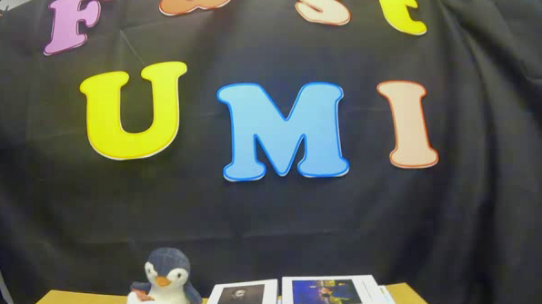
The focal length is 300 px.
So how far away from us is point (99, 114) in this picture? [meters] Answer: 0.79
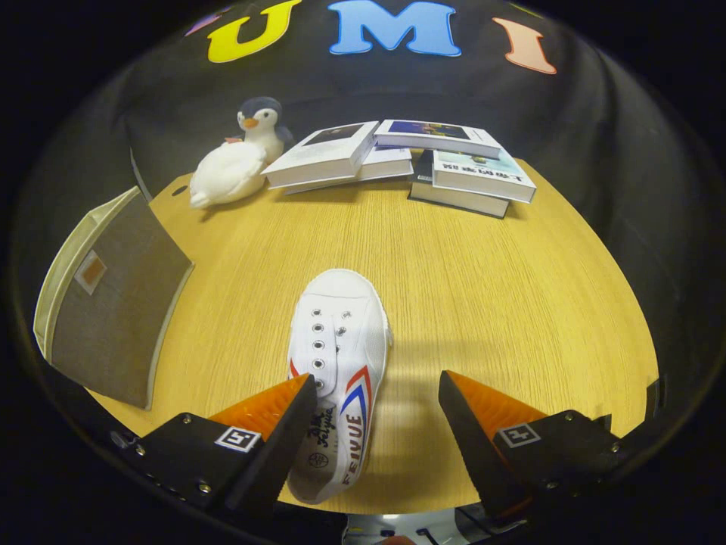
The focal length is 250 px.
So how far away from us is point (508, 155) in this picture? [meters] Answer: 0.39
